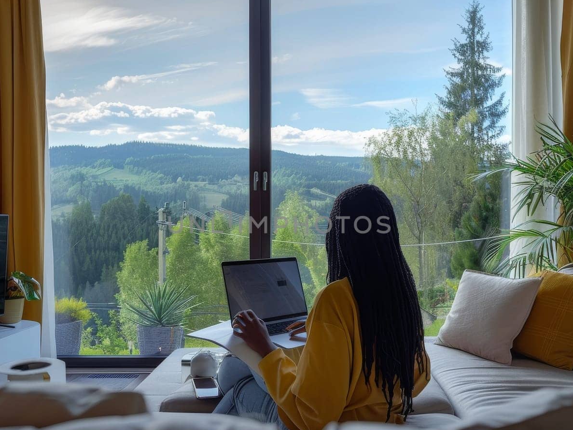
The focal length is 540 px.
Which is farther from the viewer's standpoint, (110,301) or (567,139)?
(110,301)

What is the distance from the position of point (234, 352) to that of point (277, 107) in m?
2.44

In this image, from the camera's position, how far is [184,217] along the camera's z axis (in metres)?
3.68

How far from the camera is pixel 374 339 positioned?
136cm

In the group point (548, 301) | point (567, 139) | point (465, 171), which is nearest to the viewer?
point (548, 301)

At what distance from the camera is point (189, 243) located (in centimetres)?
366

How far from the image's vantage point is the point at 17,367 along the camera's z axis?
2301mm

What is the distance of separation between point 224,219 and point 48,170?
1.20 metres

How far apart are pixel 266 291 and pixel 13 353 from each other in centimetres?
147

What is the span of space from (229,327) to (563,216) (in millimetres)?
2034

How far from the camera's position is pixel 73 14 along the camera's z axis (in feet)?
12.1

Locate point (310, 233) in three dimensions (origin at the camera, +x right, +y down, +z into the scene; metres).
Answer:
(0.16, 0.12, 3.67)

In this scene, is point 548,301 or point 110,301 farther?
point 110,301

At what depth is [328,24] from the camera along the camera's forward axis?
368cm

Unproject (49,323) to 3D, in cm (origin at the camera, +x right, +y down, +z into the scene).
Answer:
(-153, 70, 342)

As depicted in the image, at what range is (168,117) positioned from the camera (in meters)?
3.71

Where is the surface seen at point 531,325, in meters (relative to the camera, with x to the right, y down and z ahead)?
(1.10, 0.50, 2.42)

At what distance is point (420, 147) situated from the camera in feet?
11.9

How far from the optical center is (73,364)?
3624 millimetres

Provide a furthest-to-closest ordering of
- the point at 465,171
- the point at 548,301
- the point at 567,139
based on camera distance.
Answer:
1. the point at 465,171
2. the point at 567,139
3. the point at 548,301

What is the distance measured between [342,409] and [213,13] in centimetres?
305

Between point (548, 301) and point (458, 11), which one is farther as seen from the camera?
point (458, 11)

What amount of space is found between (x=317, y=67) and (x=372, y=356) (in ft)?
8.84
